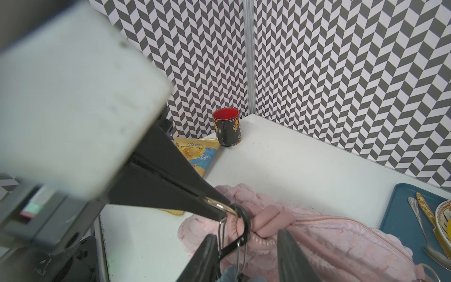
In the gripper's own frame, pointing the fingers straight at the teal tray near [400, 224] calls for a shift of 14 inches right and 8 inches down.
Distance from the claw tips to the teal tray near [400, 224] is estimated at 18 inches.
